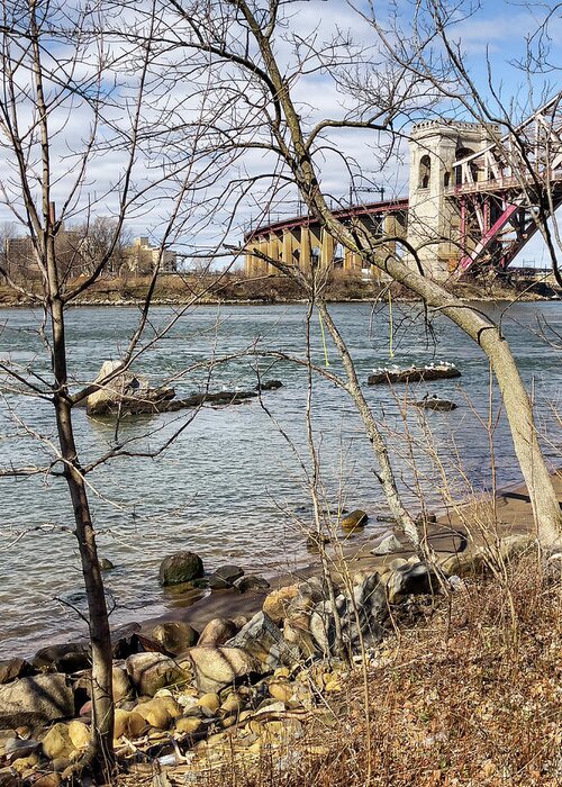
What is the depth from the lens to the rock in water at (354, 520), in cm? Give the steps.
Opposite edges: (341, 520), (368, 520)
Physical size parallel to the image plane ≈ 32.0 cm
Apparent size = 368 - 341 = 27 px
Focal length ≈ 880 px
Distance = focal length · physical size / apparent size = 880 · 32.0 / 27 = 1043.0 cm
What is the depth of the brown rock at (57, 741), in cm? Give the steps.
Opposite edges: (59, 722), (59, 760)
Physical size parallel to the image plane ≈ 22.2 cm
Apparent size = 760 - 722 = 38 px
Distance = focal length · physical size / apparent size = 880 · 22.2 / 38 = 514.1 cm
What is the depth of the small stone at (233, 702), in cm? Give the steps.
Opposite edges: (221, 705), (243, 705)
Physical size parallel to the image plane ≈ 13.7 cm
Apparent size = 243 - 221 = 22 px
Distance = focal length · physical size / apparent size = 880 · 13.7 / 22 = 548.0 cm
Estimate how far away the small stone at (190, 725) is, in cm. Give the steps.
Opposite edges: (175, 724), (202, 724)
Physical size parallel to the image plane ≈ 16.1 cm
Apparent size = 202 - 175 = 27 px
Distance = focal length · physical size / apparent size = 880 · 16.1 / 27 = 524.7 cm
